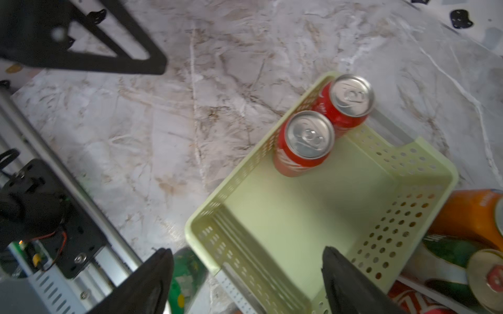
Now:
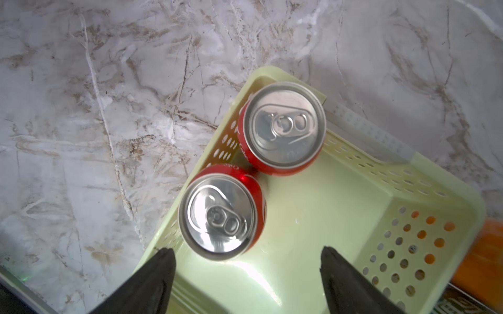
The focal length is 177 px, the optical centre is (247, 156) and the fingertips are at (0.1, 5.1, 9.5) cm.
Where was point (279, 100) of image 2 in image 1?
[349, 83]
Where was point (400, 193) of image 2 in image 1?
[402, 173]
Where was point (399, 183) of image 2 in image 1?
[403, 165]
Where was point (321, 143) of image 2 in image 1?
[369, 111]
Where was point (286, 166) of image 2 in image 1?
[351, 115]
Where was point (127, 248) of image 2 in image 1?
[190, 185]
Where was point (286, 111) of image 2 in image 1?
[353, 89]
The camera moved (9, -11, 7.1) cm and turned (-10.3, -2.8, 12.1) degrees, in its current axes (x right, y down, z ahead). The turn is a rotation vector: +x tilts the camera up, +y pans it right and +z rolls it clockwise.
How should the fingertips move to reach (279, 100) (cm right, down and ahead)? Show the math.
In image 1: (349, 83)
Lens distortion: small
With the camera's turn undone = (349, 83) rotated by (10.3, 2.8, -12.1) degrees = (349, 15)
Parallax in y = 15 - 100 = -85 px
Pixels from centre = 15 - 156 = -141 px
Depth = (focal length * move down - pixels from centre * move ahead) / parallax = (177 * (-11) - (-141) * 7.1) / (-85) = (-1947 - (-1001.1)) / (-85) = -945.9 / (-85) = 11.1 cm
Right of the camera ~ 2.0 cm
Down from the camera ~ -3.3 cm
Offset = (right, down, depth) - fingertips = (2.0, -3.3, 11.1) - (0.1, 5.1, 9.5) = (1.9, -8.4, 1.6) cm
Is that point where the fingertips would close? no
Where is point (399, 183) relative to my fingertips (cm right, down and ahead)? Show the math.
In image 1: (403, 165)
Lens distortion: small
With the camera's turn undone = (403, 165) rotated by (10.3, 2.8, -12.1) degrees = (418, 96)
Parallax in y = 96 - 183 = -87 px
Pixels from centre = 96 - 156 = -60 px
Depth = (focal length * move down - pixels from centre * move ahead) / parallax = (177 * (-11) - (-60) * 7.1) / (-87) = (-1947 - (-426)) / (-87) = -1521 / (-87) = 17.5 cm
Right of the camera = (x - centre x) * depth / focal length = (399 - 247) * 17.5 / 177 = 15.0 cm
Down from the camera = (y - centre y) * depth / focal length = (183 - 156) * 17.5 / 177 = 2.7 cm
Offset = (right, down, depth) - fingertips = (15.0, 2.7, 17.5) - (0.1, 5.1, 9.5) = (14.9, -2.4, 8.0) cm
Is that point where the fingertips would close? no
